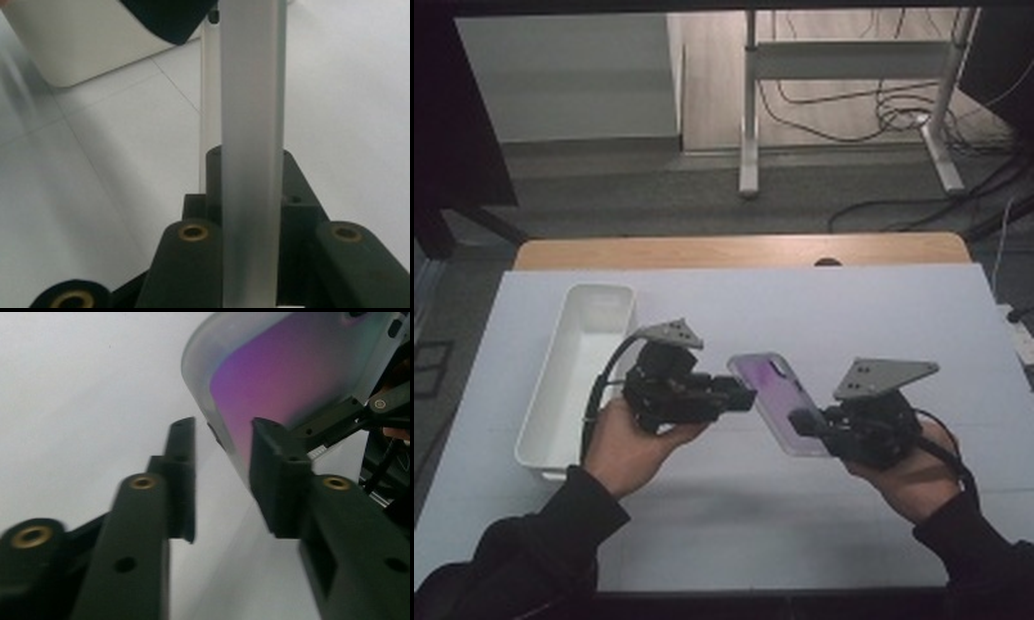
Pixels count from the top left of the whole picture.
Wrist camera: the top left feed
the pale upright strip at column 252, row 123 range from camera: 6.9 centimetres
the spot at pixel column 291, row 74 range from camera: 32.0 centimetres
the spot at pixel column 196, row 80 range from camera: 32.1 centimetres
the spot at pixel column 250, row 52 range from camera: 6.4 centimetres
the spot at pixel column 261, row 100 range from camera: 6.7 centimetres
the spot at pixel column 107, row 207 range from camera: 25.3 centimetres
